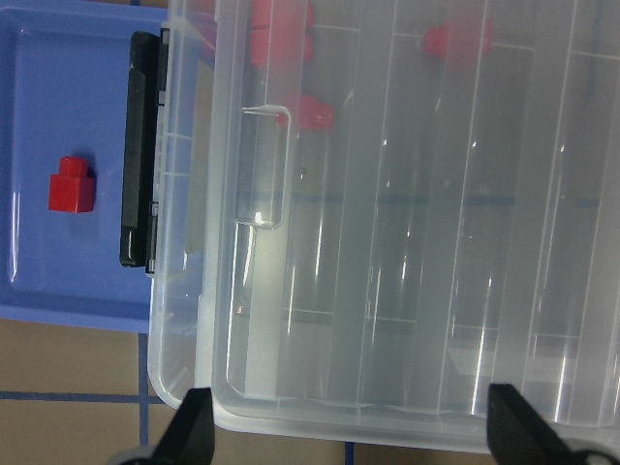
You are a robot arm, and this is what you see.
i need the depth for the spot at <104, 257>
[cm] 49.3
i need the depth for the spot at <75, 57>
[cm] 47.1
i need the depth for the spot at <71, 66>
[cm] 47.2
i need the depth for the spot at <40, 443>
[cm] 52.2
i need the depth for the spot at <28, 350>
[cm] 50.7
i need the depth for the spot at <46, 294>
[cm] 49.7
